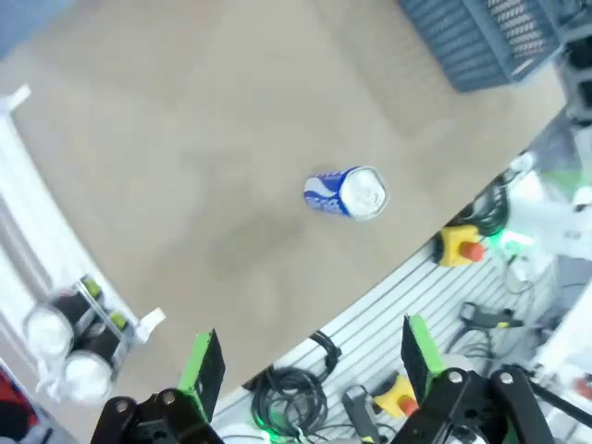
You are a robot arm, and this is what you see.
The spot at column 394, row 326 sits 0.66 metres from the camera.
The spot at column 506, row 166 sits 0.52 metres from the camera.
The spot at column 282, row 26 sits 0.39 metres from the camera.
